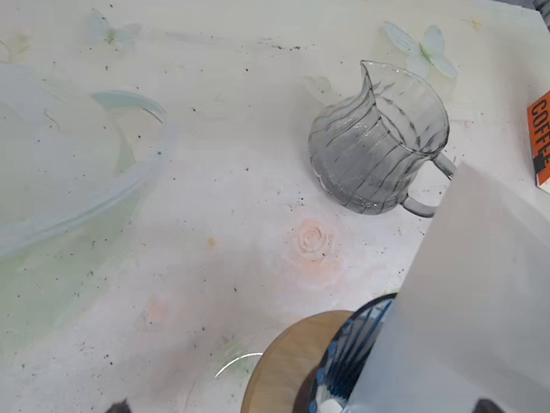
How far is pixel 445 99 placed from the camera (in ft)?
1.603

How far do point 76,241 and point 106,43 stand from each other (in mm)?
161

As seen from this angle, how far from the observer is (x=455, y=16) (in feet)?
1.851

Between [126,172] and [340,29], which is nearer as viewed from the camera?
[126,172]

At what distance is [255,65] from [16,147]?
8.33 inches

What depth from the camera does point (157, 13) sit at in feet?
1.230

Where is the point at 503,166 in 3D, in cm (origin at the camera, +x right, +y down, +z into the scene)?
(29.2, -4.7, 48.6)

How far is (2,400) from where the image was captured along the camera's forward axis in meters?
0.244

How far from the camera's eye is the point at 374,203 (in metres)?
0.353

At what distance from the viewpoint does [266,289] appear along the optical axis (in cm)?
32.1

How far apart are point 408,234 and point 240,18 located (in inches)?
10.49

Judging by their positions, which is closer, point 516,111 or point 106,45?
point 106,45

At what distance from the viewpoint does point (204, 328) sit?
0.294 metres

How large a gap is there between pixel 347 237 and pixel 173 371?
177 mm

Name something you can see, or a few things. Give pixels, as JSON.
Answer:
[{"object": "white paper coffee filter", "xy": [502, 325]}, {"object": "grey glass pitcher", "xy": [379, 145]}]

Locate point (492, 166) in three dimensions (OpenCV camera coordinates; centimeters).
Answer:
(27.2, -4.6, 47.8)

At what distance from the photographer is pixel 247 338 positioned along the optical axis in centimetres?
30.2

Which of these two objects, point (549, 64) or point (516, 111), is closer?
point (516, 111)
